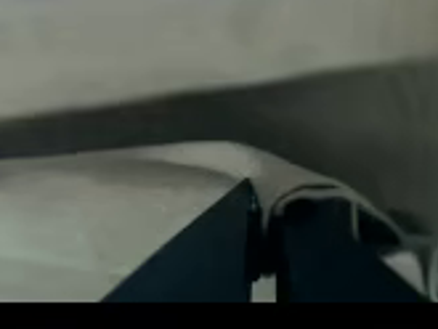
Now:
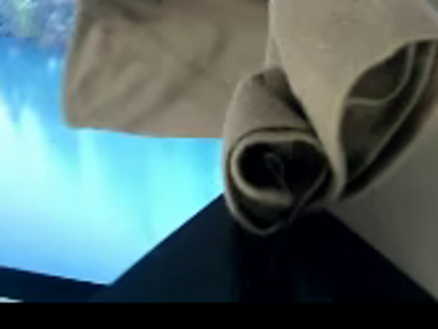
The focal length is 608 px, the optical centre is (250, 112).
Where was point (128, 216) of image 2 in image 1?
out of view
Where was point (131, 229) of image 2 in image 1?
out of view
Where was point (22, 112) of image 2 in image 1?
out of view
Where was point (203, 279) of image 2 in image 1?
on the gripper
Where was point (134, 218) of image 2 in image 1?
out of view
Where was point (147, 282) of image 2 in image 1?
on the gripper
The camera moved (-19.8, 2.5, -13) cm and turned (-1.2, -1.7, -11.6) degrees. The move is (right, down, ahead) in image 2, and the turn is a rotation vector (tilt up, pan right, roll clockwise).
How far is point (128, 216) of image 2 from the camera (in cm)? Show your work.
Match in image 1: out of view, so can't triangulate
Depth ≈ 57.2 cm
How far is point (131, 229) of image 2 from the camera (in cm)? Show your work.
Match in image 1: out of view, so can't triangulate
Depth ≈ 57.2 cm
